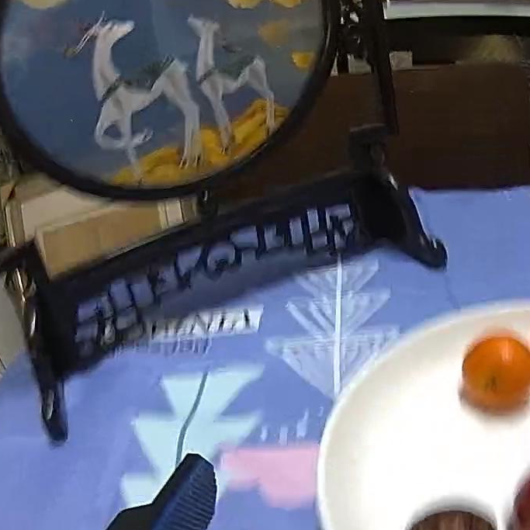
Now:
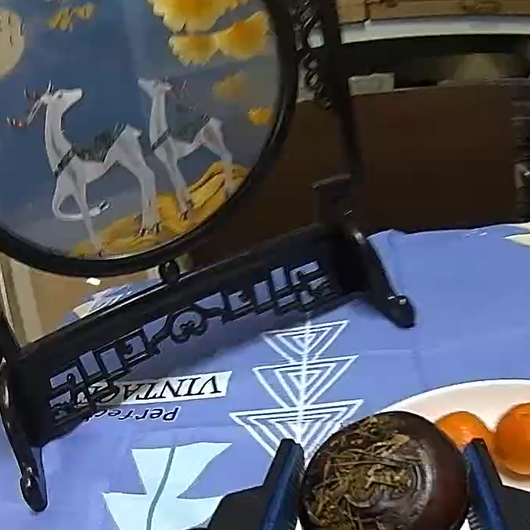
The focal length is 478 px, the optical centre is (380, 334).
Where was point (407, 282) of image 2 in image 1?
[435, 230]
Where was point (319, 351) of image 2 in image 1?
[352, 289]
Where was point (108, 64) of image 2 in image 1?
[159, 3]
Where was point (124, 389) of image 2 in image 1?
[152, 325]
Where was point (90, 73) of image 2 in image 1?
[141, 8]
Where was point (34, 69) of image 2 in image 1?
[86, 2]
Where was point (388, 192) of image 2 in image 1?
[405, 166]
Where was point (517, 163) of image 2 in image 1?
out of view
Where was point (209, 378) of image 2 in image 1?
[241, 314]
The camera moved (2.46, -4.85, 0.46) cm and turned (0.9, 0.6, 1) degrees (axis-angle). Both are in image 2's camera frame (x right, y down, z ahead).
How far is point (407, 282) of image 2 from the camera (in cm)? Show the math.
Match in image 1: (435, 230)
Lens distortion: small
Without the rotation = (435, 230) rotated by (-0.9, -0.6, -1) degrees = (428, 237)
Parallax in y = 237 − 282 = -45 px
Pixels from centre = 237 − 334 = -97 px
Depth = (focal length × move down − pixels from centre × move ahead) ÷ parallax = (478 × (-4.85) − (-97) × 0.46) ÷ (-45) = (-2318.3 − (-44.62)) ÷ (-45) = -2273.68 ÷ (-45) = 50.5 cm
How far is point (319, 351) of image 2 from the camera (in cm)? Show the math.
Match in image 1: (352, 289)
Lens distortion: small
Without the rotation = (352, 289) rotated by (-0.9, -0.6, -1) degrees = (346, 297)
Parallax in y = 297 − 351 = -54 px
Pixels from centre = 297 − 334 = -37 px
Depth = (focal length × move down − pixels from centre × move ahead) ÷ parallax = (478 × (-4.85) − (-37) × 0.46) ÷ (-54) = (-2318.3 − (-17.02)) ÷ (-54) = -2301.28 ÷ (-54) = 42.6 cm
